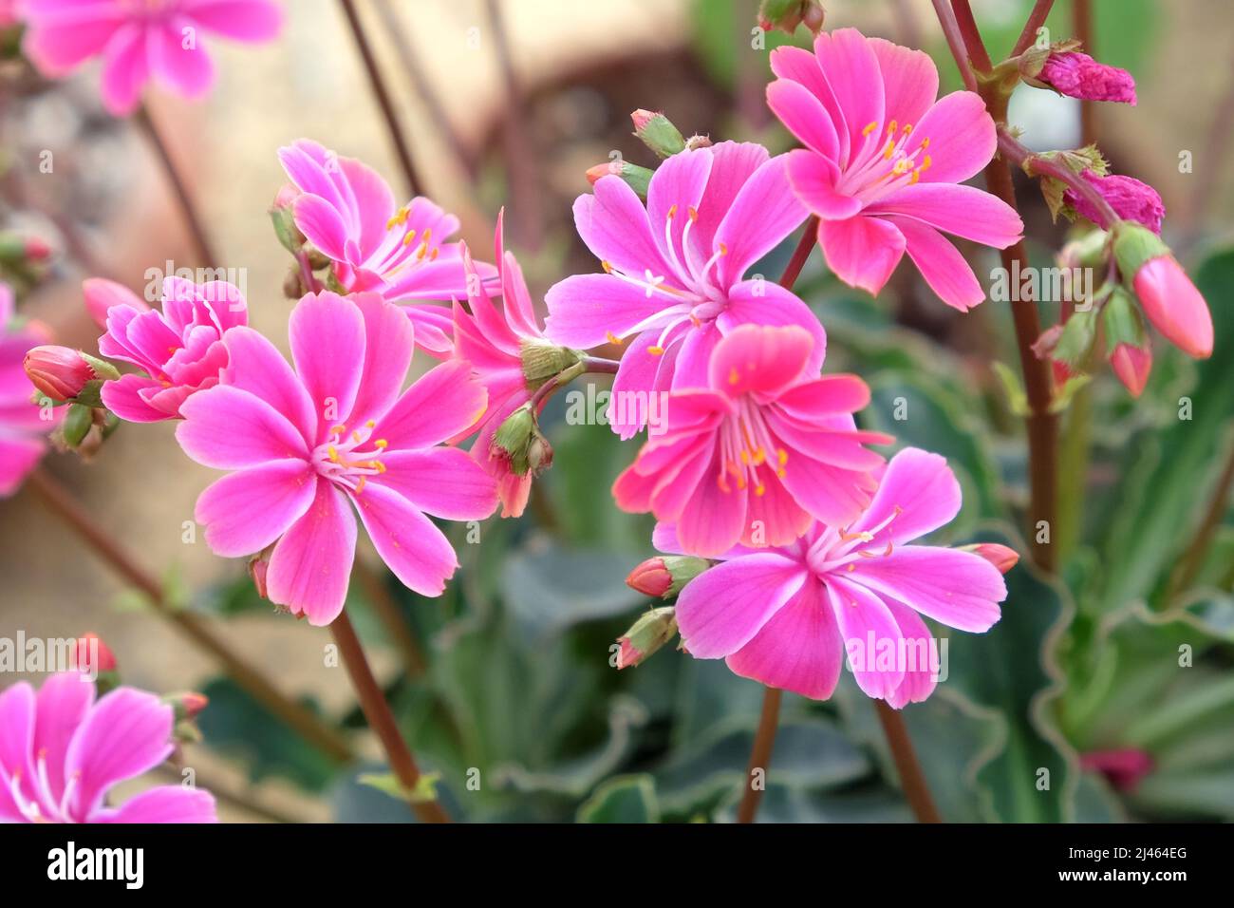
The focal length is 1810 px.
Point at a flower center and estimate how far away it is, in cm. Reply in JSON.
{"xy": [748, 448], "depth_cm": 18.4}
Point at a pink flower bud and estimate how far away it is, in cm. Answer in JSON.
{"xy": [1175, 305], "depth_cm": 18.9}
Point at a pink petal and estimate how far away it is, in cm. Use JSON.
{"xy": [938, 584], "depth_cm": 20.1}
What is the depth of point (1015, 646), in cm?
28.6
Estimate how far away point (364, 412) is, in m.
0.20
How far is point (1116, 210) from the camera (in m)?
0.20
